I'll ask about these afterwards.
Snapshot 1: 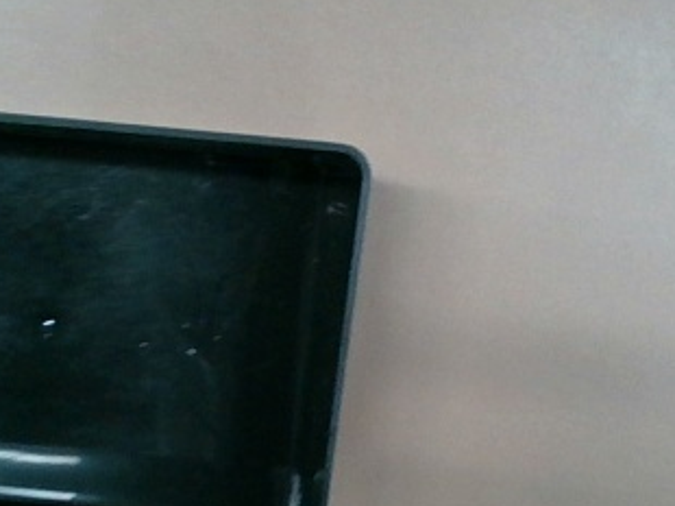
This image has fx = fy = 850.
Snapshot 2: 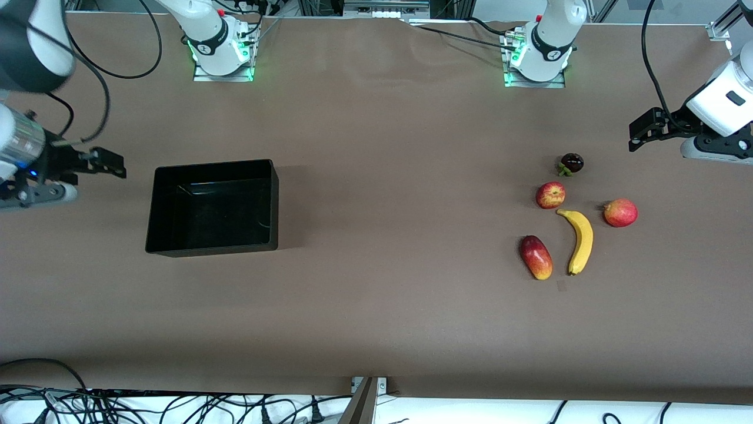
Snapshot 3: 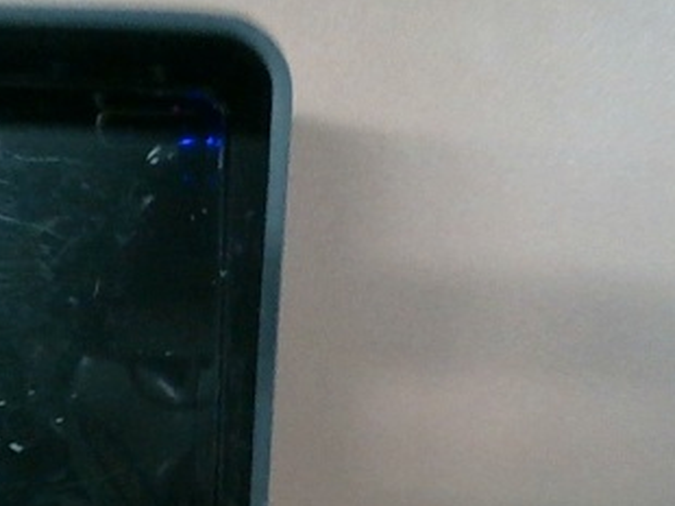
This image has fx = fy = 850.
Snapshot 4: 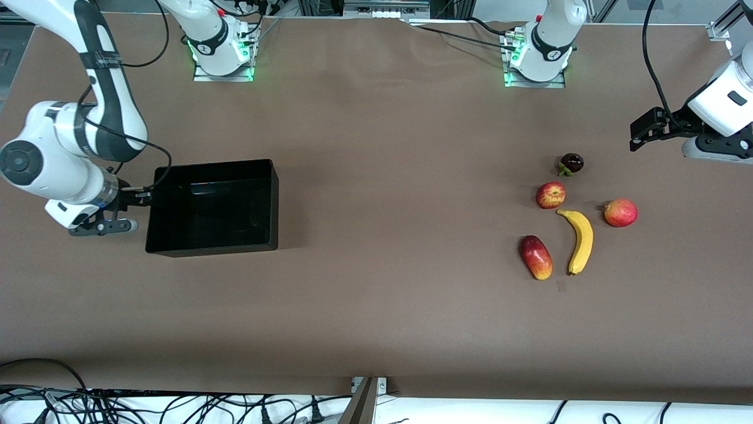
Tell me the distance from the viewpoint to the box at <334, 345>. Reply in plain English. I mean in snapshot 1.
Close to 16.9 in.
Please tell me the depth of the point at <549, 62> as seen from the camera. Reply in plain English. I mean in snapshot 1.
It's 19.1 in away.
